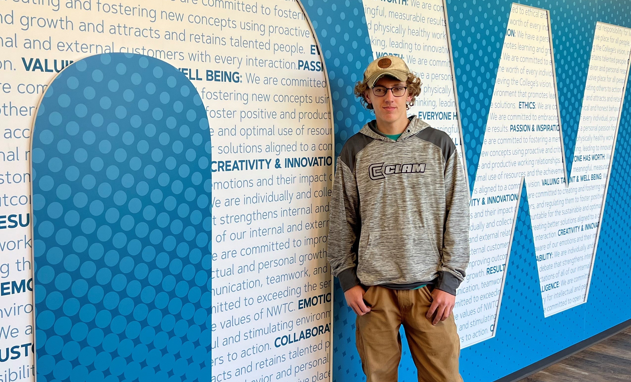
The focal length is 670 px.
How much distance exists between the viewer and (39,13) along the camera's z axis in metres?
1.95

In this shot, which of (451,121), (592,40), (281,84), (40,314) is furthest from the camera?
(592,40)

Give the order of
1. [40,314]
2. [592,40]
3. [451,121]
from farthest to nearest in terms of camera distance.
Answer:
[592,40]
[451,121]
[40,314]

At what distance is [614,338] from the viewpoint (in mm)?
4762

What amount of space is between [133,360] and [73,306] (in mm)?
300

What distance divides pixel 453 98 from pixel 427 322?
1.22 metres

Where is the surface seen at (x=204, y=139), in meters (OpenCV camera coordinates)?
(-0.39, -0.18, 2.37)

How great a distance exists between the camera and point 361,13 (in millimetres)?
2857

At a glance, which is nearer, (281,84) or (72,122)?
(72,122)

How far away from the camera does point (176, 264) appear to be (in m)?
2.33

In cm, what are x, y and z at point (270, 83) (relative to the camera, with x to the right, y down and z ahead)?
(-17, -41, 256)

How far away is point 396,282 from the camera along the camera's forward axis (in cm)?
261

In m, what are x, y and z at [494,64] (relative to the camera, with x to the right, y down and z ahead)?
(0.96, -0.68, 3.57)

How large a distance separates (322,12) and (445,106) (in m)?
0.88

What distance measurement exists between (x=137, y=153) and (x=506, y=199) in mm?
2240

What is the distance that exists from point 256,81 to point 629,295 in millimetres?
3759

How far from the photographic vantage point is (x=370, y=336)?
2699 mm

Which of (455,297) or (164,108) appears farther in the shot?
(455,297)

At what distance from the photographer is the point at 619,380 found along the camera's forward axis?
12.9 ft

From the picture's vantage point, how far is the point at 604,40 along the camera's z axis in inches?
173

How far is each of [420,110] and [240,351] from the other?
1.38 metres

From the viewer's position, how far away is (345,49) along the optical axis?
2.81 metres

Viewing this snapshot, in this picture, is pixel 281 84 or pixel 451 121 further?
pixel 451 121
